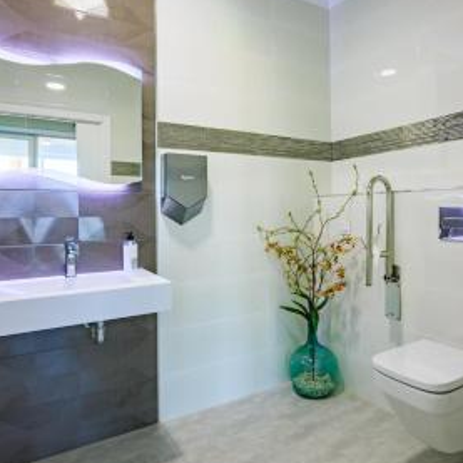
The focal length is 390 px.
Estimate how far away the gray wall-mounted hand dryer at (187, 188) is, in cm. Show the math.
Edge pixels: (184, 153), (183, 224)
Physical span ≈ 39.0 cm
Span in pixels = sqrt((184 - 183)^2 + (224 - 153)^2) = 71 px
Distance = focal length * physical span / span in pixels = 390 * 39.0 / 71 = 214.2 cm
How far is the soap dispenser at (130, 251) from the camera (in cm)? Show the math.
Edge pixels: (129, 231), (129, 271)
Physical span ≈ 20.9 cm
Span in pixels = 271 - 231 = 40 px
Distance = focal length * physical span / span in pixels = 390 * 20.9 / 40 = 203.8 cm
